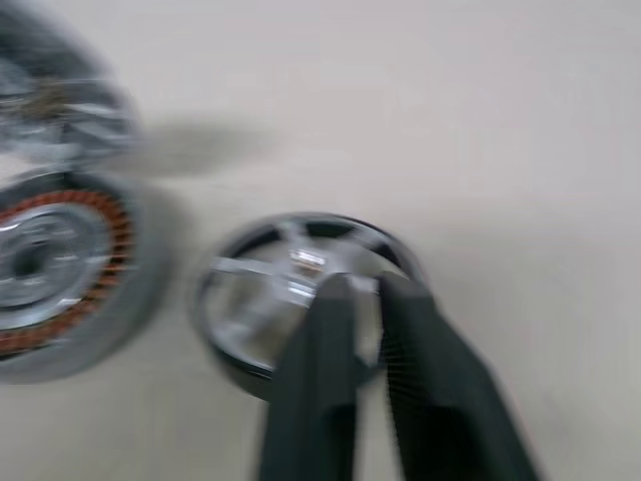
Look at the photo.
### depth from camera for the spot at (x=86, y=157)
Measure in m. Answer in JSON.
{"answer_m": 0.18}

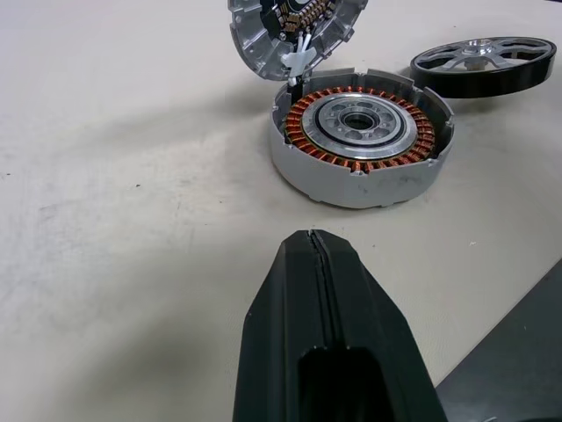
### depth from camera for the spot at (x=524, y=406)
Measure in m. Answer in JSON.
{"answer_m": 0.11}

